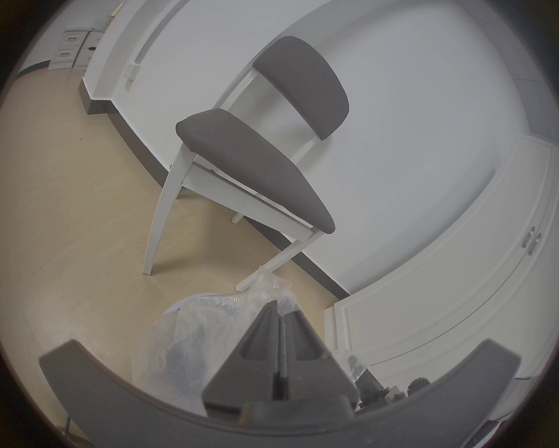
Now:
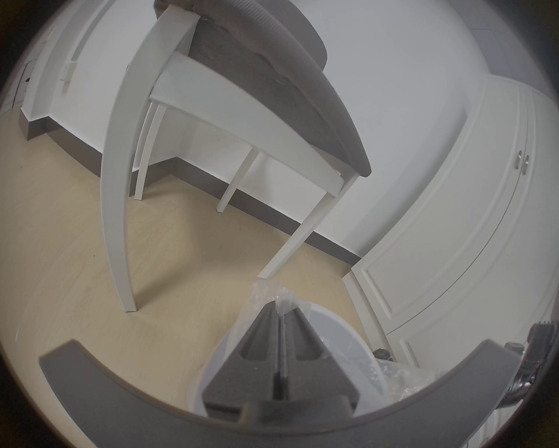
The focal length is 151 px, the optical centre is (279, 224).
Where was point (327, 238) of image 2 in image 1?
[322, 270]
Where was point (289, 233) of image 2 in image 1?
hidden
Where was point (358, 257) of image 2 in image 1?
[347, 294]
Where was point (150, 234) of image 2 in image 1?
[175, 227]
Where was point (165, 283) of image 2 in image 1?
[175, 264]
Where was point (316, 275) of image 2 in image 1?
[297, 299]
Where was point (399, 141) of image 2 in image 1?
[412, 196]
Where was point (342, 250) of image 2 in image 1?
[334, 284]
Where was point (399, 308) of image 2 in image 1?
[359, 353]
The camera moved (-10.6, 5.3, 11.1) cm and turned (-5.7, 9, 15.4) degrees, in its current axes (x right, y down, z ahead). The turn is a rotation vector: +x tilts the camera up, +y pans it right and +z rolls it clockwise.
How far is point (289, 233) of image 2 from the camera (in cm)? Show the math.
Same point in image 1: hidden, so can't triangulate
Depth by eye ≈ 87.0 cm
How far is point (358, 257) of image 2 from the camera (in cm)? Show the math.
Same point in image 1: (347, 294)
Lens distortion: too large to triangulate
Depth by eye ≈ 106.3 cm
